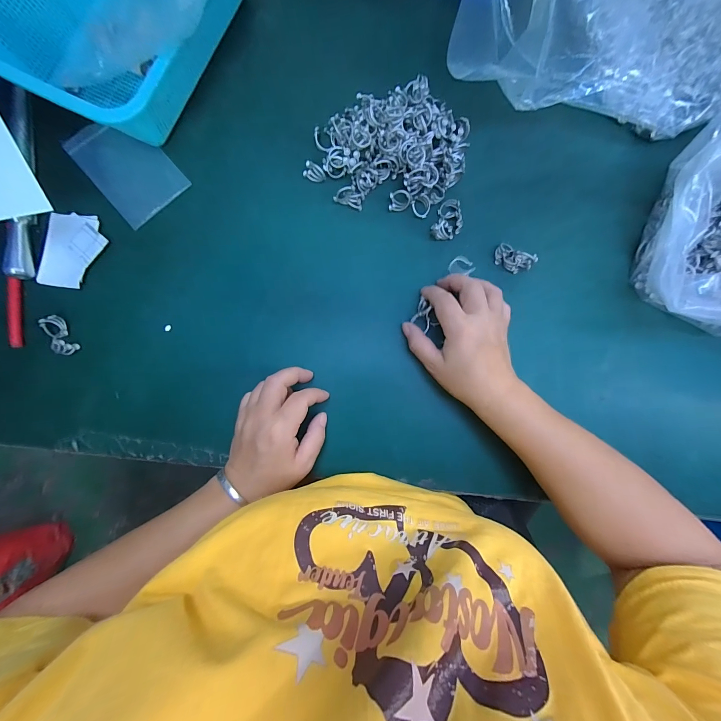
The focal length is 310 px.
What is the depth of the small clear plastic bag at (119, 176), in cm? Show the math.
Endpoints: (90, 124), (163, 209)
Actual span ≈ 12.1 cm
Apparent span = √((163 − 90)² + (209 − 124)²) = 112 px
Distance from the camera = focal length × actual span / apparent span = 310 × 12.1 / 112 = 33.5 cm
